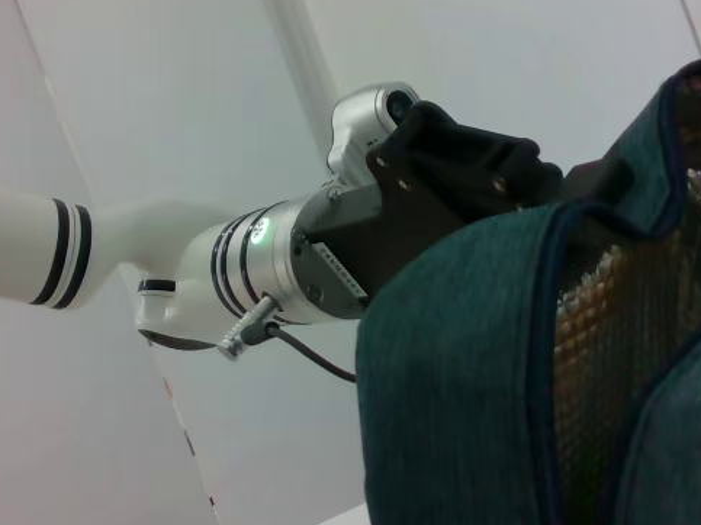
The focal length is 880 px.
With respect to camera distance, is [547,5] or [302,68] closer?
[547,5]

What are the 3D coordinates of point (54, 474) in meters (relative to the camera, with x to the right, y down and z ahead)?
(-0.484, 0.348, 1.435)

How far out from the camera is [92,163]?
1432 mm

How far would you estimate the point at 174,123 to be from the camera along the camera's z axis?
143.0cm

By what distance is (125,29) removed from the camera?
1.419 meters

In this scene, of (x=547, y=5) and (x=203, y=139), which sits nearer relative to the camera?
(x=547, y=5)

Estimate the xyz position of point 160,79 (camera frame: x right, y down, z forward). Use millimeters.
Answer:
(-305, -294, 1424)

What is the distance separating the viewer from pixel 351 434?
148.5 cm

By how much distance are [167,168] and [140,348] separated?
0.303 m

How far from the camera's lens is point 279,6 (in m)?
1.409

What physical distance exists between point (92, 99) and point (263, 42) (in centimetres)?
29.0

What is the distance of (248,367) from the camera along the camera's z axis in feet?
4.836

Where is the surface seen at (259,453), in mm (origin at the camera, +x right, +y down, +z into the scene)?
(-155, 324, 1484)

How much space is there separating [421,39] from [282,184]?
0.488m

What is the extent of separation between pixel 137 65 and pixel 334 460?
0.727 m

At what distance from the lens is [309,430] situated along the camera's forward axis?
1485mm

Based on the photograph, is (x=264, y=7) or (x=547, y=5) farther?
(x=264, y=7)

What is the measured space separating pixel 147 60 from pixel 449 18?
2.128 ft

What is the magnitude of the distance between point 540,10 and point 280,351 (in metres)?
0.822

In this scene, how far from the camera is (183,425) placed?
146.6cm

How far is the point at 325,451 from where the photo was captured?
148.7 centimetres
